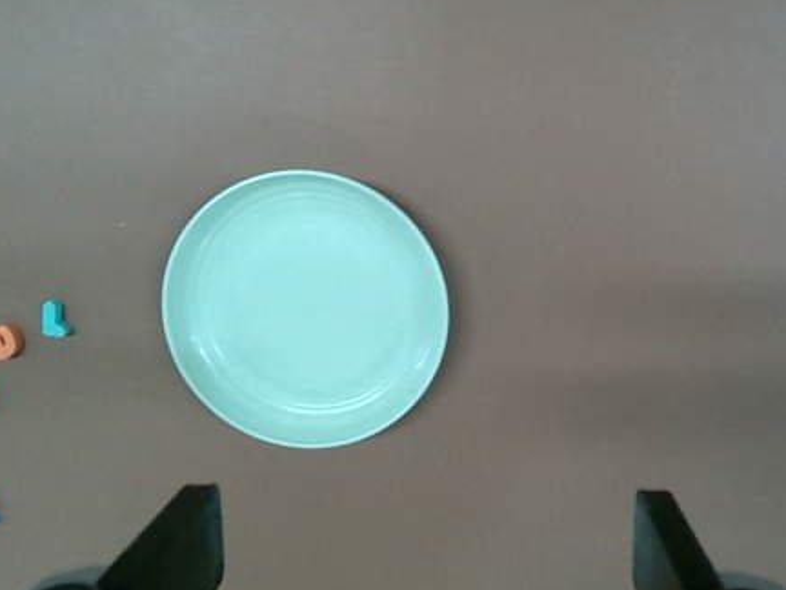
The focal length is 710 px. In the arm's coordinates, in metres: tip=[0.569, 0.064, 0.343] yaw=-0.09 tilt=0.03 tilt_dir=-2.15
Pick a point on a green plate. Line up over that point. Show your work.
Green plate: at (304, 295)
Spot straight below the gripper: (468, 264)
Gap right in the picture: about -0.118 m
Gap up in the picture: about -0.022 m
Picture right, in the arm's axes = (cos(yaw), sin(yaw)) = (cos(-0.09), sin(-0.09)) = (0.996, -0.090)
Picture up, in the arm's axes = (-sin(yaw), cos(yaw)) = (0.090, 0.996)
Move = gap right * picture right + gap up * picture up = -0.118 * (0.996, -0.090) + (-0.022) * (0.090, 0.996) = (-0.120, -0.011) m
Target = tip + move = (0.569, 0.064) + (-0.120, -0.011) = (0.449, 0.053) m
Distance to move = sqrt((-0.120)^2 + (-0.011)^2) = 0.121 m
Lined up to begin with (within 0.02 m)? 0.121 >= 0.02, so no
